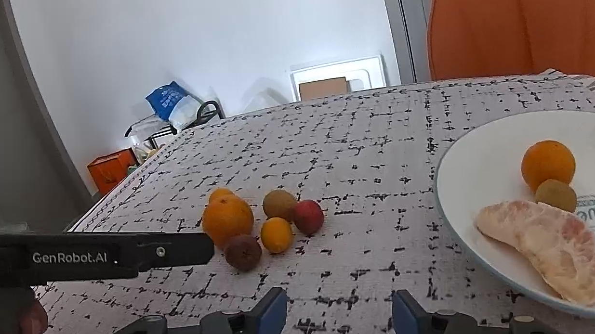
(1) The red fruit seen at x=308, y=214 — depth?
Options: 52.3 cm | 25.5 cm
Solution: 25.5 cm
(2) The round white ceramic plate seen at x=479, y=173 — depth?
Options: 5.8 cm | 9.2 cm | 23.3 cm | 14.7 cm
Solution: 23.3 cm
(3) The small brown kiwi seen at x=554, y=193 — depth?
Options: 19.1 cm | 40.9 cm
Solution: 19.1 cm
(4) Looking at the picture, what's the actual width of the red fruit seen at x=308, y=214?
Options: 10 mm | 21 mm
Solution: 21 mm
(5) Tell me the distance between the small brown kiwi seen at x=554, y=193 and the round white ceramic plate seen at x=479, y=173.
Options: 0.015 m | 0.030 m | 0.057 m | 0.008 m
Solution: 0.057 m
